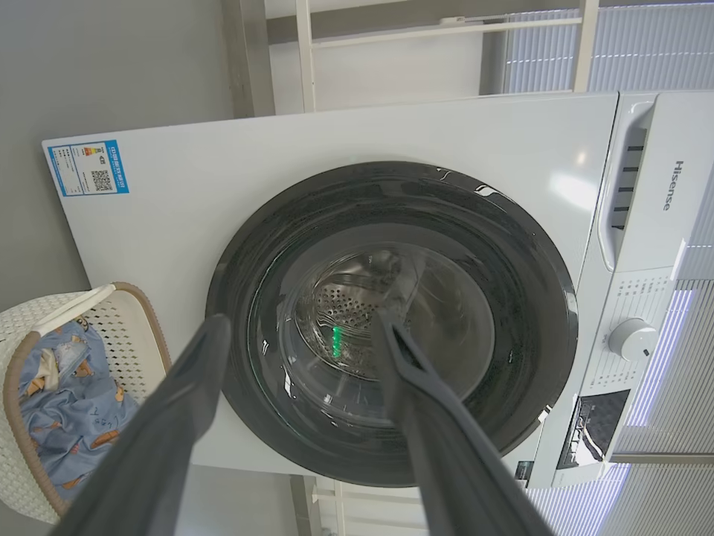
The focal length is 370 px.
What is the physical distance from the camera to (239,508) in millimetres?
1112

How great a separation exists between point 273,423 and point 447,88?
92.3 cm

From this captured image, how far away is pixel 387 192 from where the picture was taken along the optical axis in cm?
37.7

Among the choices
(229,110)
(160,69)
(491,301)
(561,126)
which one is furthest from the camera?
(229,110)

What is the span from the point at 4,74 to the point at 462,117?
521 mm

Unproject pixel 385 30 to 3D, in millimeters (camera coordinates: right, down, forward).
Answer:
(73, -609, 938)

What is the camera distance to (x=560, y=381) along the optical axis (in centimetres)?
46.2

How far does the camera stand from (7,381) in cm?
27.2

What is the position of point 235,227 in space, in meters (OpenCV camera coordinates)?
(-0.145, -0.048, 0.425)

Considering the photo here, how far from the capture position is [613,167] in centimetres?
37.7

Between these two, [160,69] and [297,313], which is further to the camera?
[160,69]

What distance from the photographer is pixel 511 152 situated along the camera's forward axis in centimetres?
37.5

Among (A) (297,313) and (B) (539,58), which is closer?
(A) (297,313)

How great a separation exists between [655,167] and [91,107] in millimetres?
712

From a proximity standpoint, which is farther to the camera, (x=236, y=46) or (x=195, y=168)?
(x=236, y=46)

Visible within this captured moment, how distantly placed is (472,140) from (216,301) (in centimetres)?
33.9

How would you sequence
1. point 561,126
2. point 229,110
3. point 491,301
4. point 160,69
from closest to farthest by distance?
1. point 561,126
2. point 491,301
3. point 160,69
4. point 229,110

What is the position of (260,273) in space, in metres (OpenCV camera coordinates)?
(-0.117, 0.007, 0.436)

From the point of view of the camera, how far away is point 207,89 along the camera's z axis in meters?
0.83

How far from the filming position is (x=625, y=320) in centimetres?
47.3

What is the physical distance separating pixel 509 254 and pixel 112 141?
45.7 cm

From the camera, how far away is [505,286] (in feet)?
1.41
